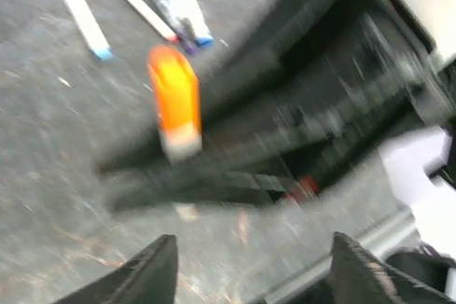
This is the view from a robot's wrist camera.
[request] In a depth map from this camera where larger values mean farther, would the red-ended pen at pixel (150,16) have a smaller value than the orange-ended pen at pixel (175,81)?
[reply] No
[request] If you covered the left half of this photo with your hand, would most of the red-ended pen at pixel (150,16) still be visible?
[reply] No
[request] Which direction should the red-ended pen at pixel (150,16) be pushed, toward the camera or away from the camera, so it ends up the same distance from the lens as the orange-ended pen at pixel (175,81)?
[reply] Toward the camera
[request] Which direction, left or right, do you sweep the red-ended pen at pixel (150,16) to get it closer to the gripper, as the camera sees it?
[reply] Right
